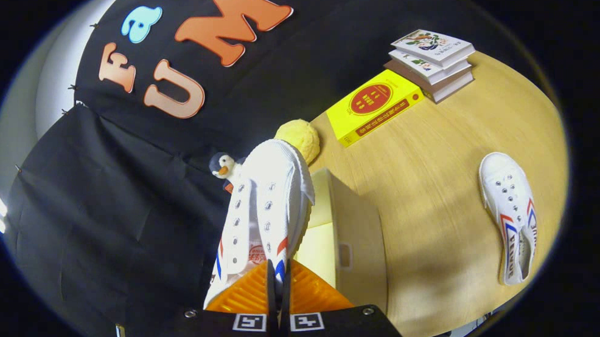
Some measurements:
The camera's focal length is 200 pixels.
### From the viewpoint of this shot, is the small penguin toy @ (224, 168) under 21 inches away?
no

### I want to know how far the yellow book @ (375, 107) is from the camera.
The distance between the lens and the yellow book @ (375, 107) is 18.7 inches.

### If you stretched a string from the spot at pixel (391, 290) straight to the table @ (429, 195), how long would it be?
The actual distance between the spot at pixel (391, 290) and the table @ (429, 195) is close to 7.4 inches.

### Depth-wise, which is further back, the pale yellow storage box @ (350, 238) or the spot at pixel (226, 318)?
Measured from the camera, the farther of the pale yellow storage box @ (350, 238) and the spot at pixel (226, 318) is the pale yellow storage box @ (350, 238).

### How much extra distance from the camera does the yellow plush ball @ (299, 138) have compared with the table @ (429, 195)?
The depth of the yellow plush ball @ (299, 138) exceeds that of the table @ (429, 195) by 10.0 inches.

